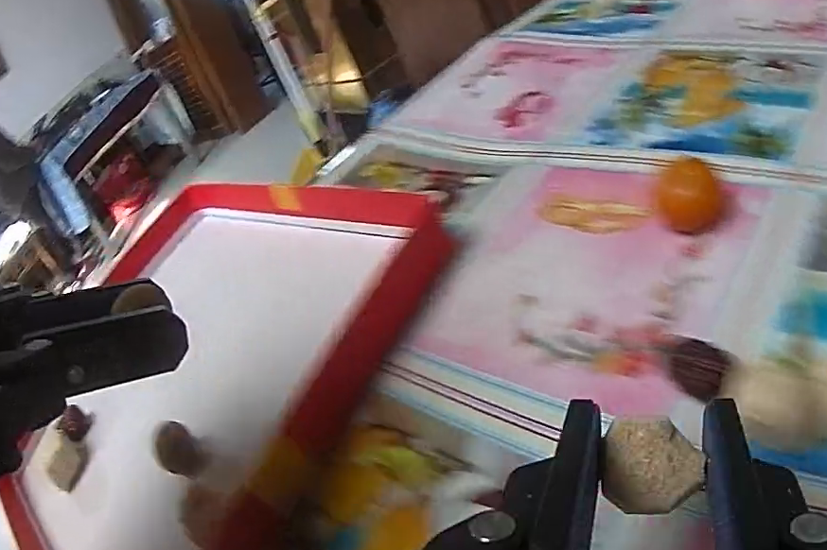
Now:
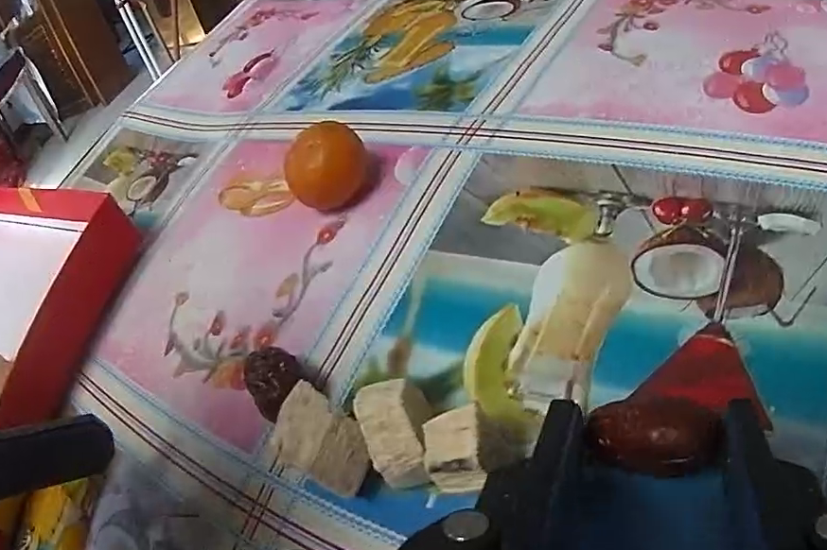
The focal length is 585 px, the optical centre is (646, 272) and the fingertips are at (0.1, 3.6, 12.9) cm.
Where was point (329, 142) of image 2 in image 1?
[702, 175]
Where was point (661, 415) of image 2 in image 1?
out of view
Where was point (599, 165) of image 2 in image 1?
out of view
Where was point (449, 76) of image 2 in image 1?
[757, 129]
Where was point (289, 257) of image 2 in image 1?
[649, 269]
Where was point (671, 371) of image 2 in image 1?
out of view
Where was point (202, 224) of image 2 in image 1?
[526, 236]
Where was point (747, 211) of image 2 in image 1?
out of view
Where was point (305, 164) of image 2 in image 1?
[680, 193]
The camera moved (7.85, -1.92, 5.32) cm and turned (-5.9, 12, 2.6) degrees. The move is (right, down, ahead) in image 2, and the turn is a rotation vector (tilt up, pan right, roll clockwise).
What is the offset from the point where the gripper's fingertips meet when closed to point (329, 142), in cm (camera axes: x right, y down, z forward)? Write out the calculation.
Same point in image 1: (702, 175)
Lens distortion: too large to triangulate
Depth by eye ≈ 17.5 cm
Right of the camera ≈ -10.8 cm
Down from the camera ≈ -4.5 cm
Offset = (right, down, depth) - fingertips = (-10.8, -4.5, 17.5) - (0.1, 3.6, 12.9) = (-10.9, -8.1, 4.6) cm
If I closed now, would that point be between the fingertips? no
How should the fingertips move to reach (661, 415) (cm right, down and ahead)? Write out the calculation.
Same point in image 1: out of view, so can't triangulate
Depth by eye ≈ 11.9 cm
Right of the camera = (x - centre x) × depth / focal length = (661 - 646) × 11.9 / 585 = 0.3 cm
Down from the camera = (y - centre y) × depth / focal length = (415 - 272) × 11.9 / 585 = 2.9 cm
Offset = (right, down, depth) - fingertips = (0.3, 2.9, 11.9) - (0.1, 3.6, 12.9) = (0.2, -0.7, -1.0) cm
If I closed now, would that point be between the fingertips? yes
